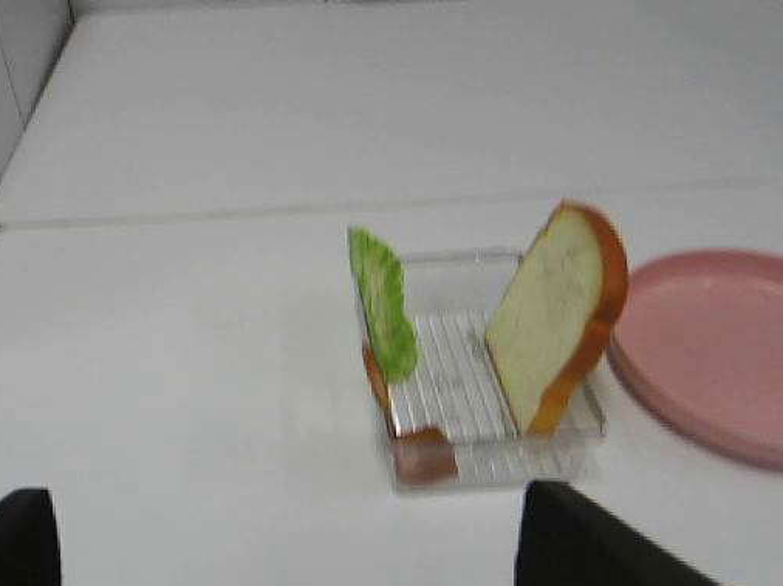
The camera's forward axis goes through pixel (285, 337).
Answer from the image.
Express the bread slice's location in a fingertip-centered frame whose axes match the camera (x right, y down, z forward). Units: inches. (6.8, -1.9, 14.3)
